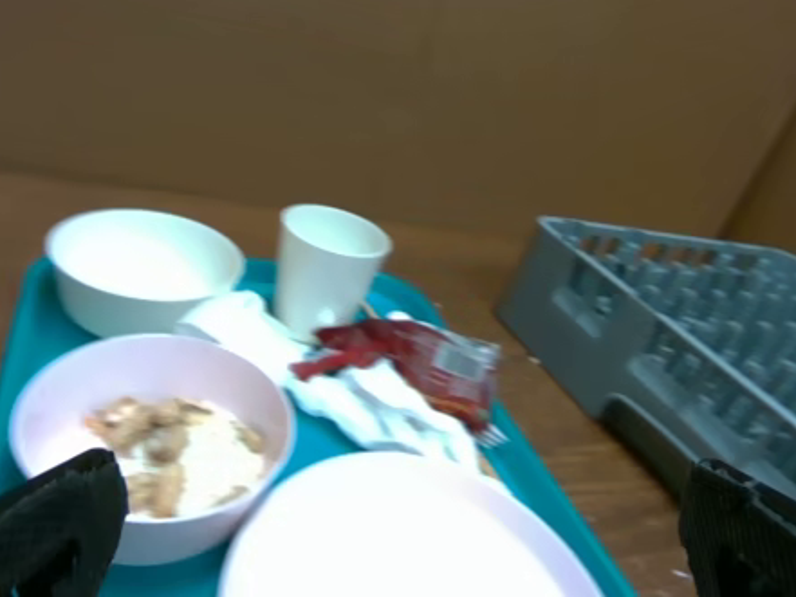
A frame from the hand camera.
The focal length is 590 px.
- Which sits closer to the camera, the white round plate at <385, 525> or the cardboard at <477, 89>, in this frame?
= white round plate
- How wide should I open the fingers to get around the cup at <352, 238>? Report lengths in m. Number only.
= 0.065
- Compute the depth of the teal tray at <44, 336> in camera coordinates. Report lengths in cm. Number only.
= 35.1
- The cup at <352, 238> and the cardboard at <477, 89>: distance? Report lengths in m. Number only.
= 0.319
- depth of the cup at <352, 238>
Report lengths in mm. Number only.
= 442
